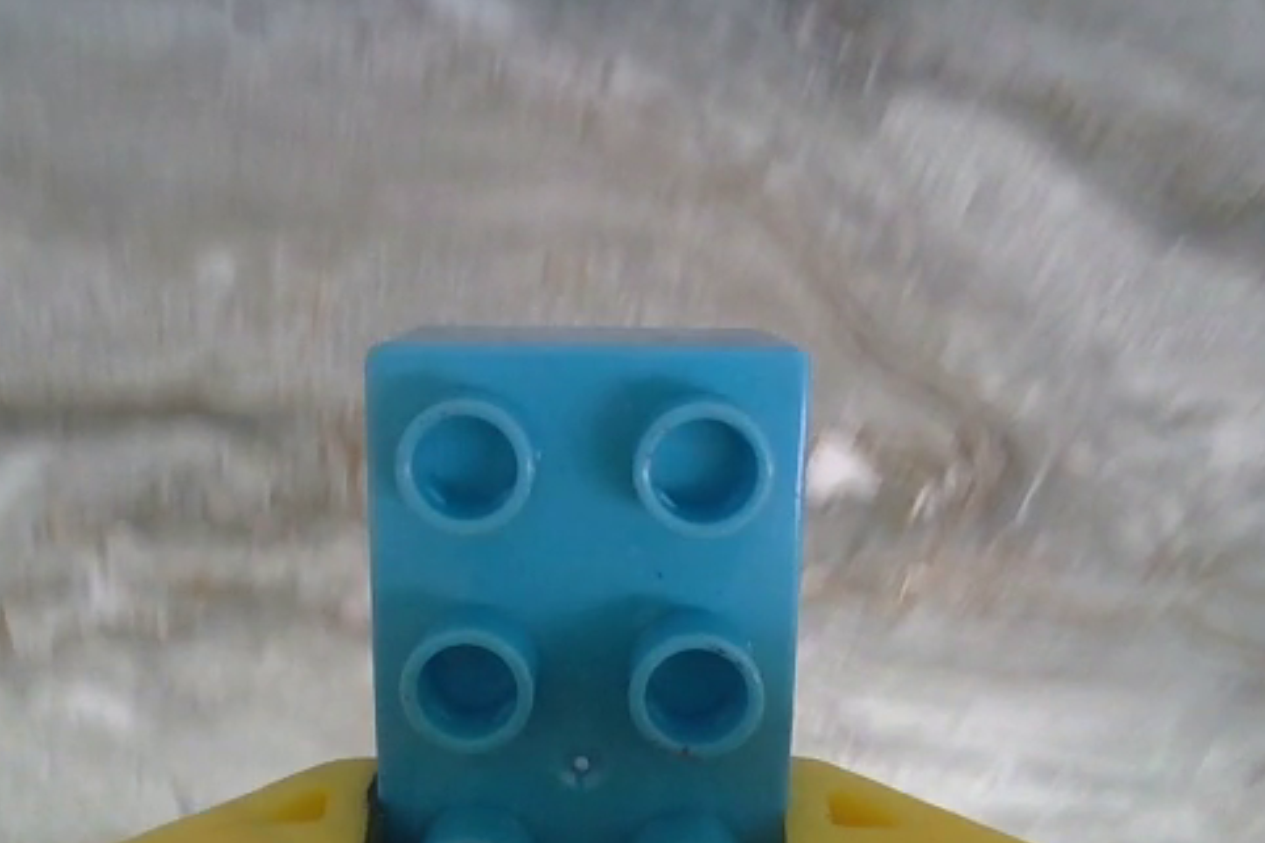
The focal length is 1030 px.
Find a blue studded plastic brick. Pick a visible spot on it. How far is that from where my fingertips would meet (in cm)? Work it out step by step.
Where the fingertips would meet: pixel (573, 825), depth ≈ 9.3 cm
Blue studded plastic brick: pixel (589, 495), depth ≈ 7.5 cm
Forward = object depth - fingertip depth = 7.5 - 9.3 = -1.8 cm
Right of the fingertips ≈ 0.1 cm
Down from the fingertips ≈ -3.1 cm
Distance = √(forward² + right² + down²) = √((-1.8)² + 0.1² + (-3.1)²) = 3.6 cm
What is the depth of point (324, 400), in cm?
27.2
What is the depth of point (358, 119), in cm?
29.6
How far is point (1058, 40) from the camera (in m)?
0.346
